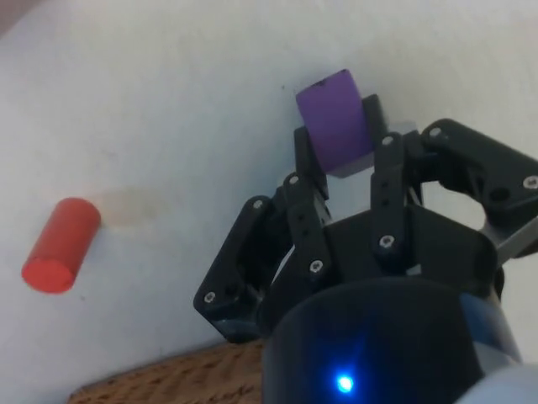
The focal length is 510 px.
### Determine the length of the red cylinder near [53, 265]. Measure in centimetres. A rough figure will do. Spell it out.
six centimetres

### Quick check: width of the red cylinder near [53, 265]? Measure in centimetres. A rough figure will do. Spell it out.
three centimetres

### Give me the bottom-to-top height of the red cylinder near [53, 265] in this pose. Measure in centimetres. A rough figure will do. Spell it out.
six centimetres

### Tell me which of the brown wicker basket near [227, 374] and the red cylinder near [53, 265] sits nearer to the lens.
the red cylinder

